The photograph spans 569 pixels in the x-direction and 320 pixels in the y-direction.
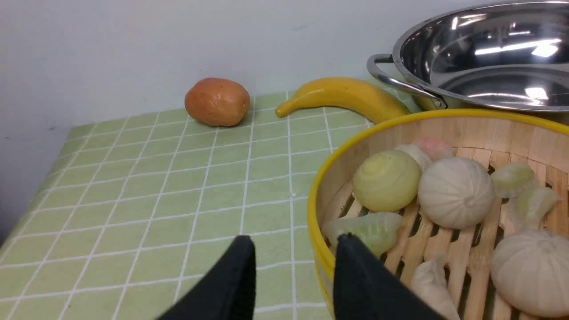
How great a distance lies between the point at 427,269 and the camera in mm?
265

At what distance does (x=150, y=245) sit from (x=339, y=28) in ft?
1.155

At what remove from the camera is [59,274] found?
1.129 ft

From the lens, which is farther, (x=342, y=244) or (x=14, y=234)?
(x=14, y=234)

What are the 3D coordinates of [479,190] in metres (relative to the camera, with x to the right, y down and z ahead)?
(0.131, 0.018, 0.273)

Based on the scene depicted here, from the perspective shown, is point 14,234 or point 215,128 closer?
point 14,234

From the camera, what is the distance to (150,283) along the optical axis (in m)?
0.323

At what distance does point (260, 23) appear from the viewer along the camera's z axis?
0.510m

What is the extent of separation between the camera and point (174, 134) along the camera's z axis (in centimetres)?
51.4

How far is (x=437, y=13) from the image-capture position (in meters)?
0.517

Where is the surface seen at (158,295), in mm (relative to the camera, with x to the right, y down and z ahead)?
(-98, 101, 312)

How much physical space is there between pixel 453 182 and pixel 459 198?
12 millimetres

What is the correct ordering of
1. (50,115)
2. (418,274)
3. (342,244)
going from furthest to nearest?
(50,115) > (418,274) > (342,244)

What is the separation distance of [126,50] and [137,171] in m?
0.172

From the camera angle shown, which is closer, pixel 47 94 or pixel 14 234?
pixel 14 234

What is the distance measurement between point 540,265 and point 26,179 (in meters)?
0.684

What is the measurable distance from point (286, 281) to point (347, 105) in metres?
0.253

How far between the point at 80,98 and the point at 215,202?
0.299 m

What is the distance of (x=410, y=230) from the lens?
30.9cm

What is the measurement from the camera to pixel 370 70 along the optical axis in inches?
15.86

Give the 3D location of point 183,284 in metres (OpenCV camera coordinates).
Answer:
(-0.080, 0.094, 0.316)

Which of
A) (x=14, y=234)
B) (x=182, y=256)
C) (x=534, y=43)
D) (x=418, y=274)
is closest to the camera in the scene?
(x=418, y=274)

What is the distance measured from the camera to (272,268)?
31.6cm
